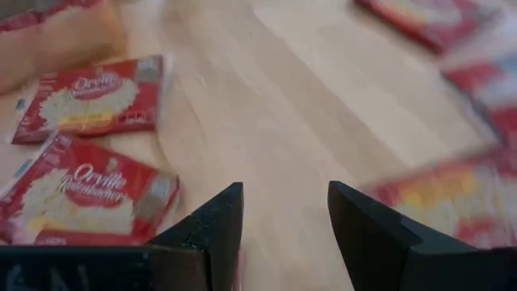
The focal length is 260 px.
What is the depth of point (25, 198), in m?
0.23
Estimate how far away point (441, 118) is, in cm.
25.0
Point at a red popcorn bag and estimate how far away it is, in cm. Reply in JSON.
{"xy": [98, 100], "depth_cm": 29.3}
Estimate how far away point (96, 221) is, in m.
0.21
